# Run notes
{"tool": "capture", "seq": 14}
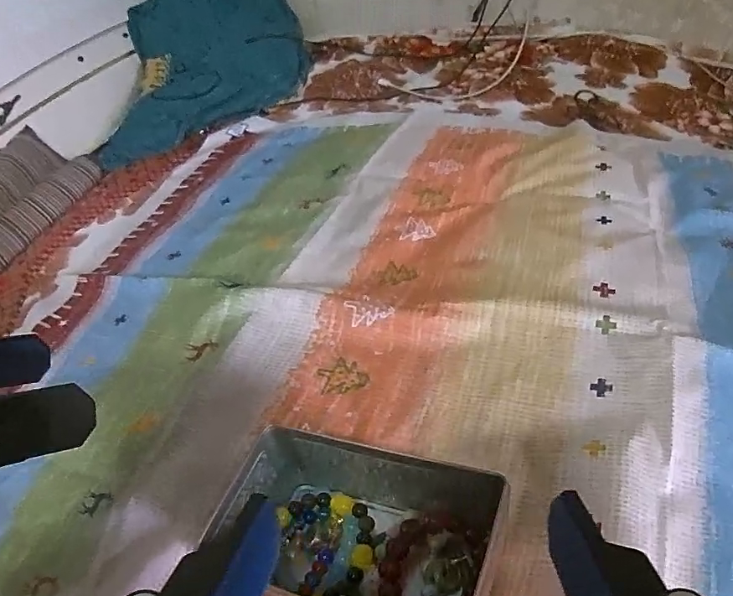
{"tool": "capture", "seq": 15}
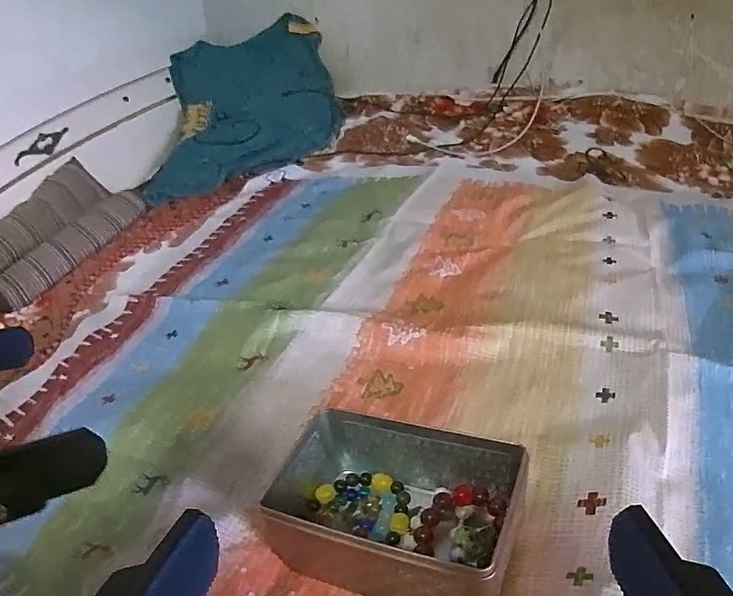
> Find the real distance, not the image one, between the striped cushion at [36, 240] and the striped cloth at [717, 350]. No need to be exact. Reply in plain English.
Roughly 101 cm.
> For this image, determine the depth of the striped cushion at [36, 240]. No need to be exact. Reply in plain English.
The camera is 79 cm from the striped cushion at [36, 240].
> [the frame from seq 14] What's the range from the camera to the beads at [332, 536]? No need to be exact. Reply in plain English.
It's 28 cm away.
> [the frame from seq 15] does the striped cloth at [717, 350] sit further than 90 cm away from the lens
nope
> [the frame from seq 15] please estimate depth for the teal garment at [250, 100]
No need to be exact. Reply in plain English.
The teal garment at [250, 100] sits about 109 cm away.
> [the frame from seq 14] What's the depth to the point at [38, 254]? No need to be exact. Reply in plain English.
Looks like 67 cm.
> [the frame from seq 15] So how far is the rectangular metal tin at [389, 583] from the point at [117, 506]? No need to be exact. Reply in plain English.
24 cm
